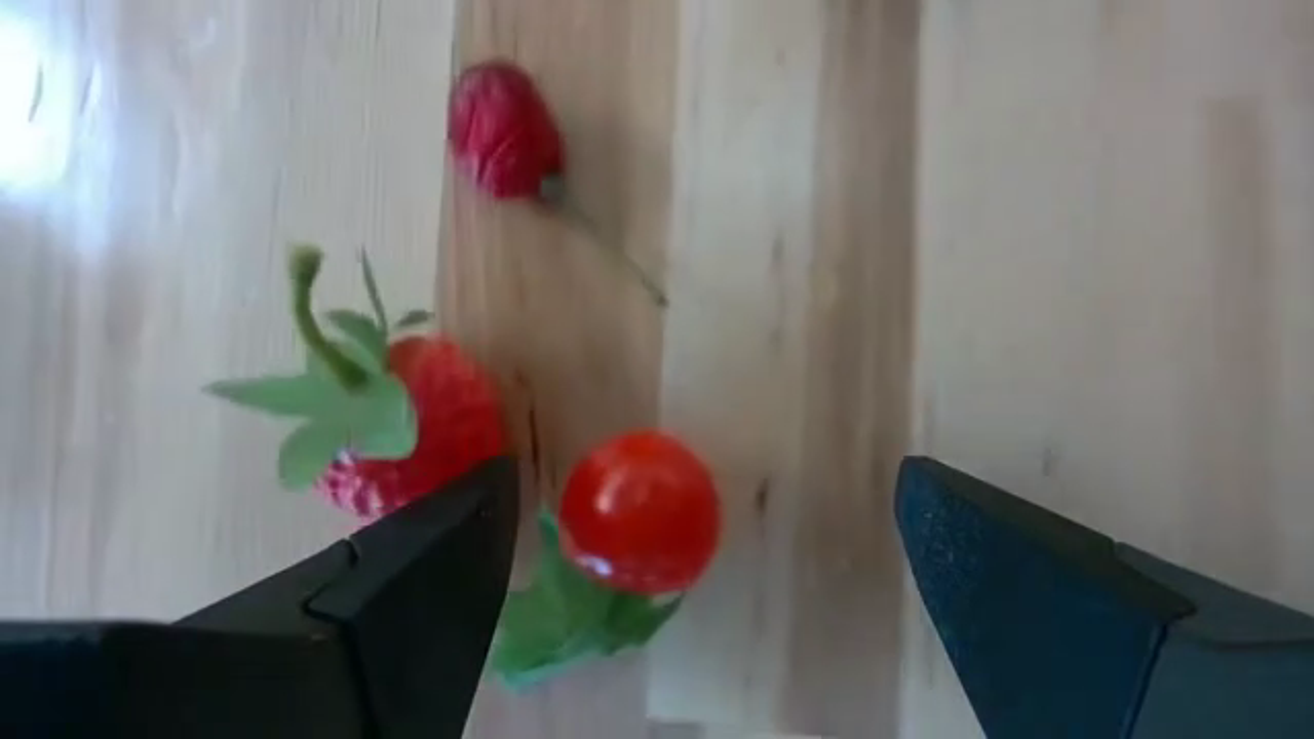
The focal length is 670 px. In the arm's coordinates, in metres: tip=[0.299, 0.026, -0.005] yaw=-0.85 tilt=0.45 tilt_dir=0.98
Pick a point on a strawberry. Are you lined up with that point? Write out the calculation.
Strawberry: at (411, 428)
Where the gripper would land: (723, 491)
Error right in the picture ≈ -0.047 m
Error up in the picture ≈ 0.010 m
Picture right, in the arm's axes = (cos(yaw), sin(yaw)) = (cos(-0.85), sin(-0.85)) = (0.660, -0.751)
Picture up, in the arm's axes = (-sin(yaw), cos(yaw)) = (0.751, 0.660)
Move = error right · picture right + error up · picture up = -0.047 · (0.660, -0.751) + 0.010 · (0.751, 0.660) = (-0.024, 0.042) m
Target = tip + move = (0.299, 0.026) + (-0.024, 0.042) = (0.275, 0.068) m
Length of the move = √((-0.024)² + 0.042²) = 0.048 m
Lined up (within 0.02 m)? 0.048 ≥ 0.02, so no
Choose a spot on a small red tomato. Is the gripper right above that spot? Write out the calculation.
Small red tomato: at (639, 510)
Where the gripper would land: (723, 491)
Error right in the picture ≈ -0.012 m
Error up in the picture ≈ -0.001 m
Picture right, in the arm's axes = (cos(yaw), sin(yaw)) = (cos(-0.85), sin(-0.85)) = (0.660, -0.751)
Picture up, in the arm's axes = (-sin(yaw), cos(yaw)) = (0.751, 0.660)
Move = error right · picture right + error up · picture up = -0.012 · (0.660, -0.751) + (-0.001) · (0.751, 0.660) = (-0.009, 0.008) m
Target = tip + move = (0.299, 0.026) + (-0.009, 0.008) = (0.290, 0.034) m
Length of the move = √((-0.009)² + 0.008²) = 0.012 m
Lined up (within 0.02 m)? 0.012 < 0.02, so yes
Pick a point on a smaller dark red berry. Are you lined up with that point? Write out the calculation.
Smaller dark red berry: at (504, 130)
Where the gripper would land: (723, 491)
Error right in the picture ≈ -0.035 m
Error up in the picture ≈ 0.060 m
Picture right, in the arm's axes = (cos(yaw), sin(yaw)) = (cos(-0.85), sin(-0.85)) = (0.660, -0.751)
Picture up, in the arm's axes = (-sin(yaw), cos(yaw)) = (0.751, 0.660)
Move = error right · picture right + error up · picture up = -0.035 · (0.660, -0.751) + 0.060 · (0.751, 0.660) = (0.022, 0.066) m
Target = tip + move = (0.299, 0.026) + (0.022, 0.066) = (0.321, 0.092) m
Length of the move = √(0.022² + 0.066²) = 0.070 m
Lined up (within 0.02 m)? 0.070 ≥ 0.02, so no
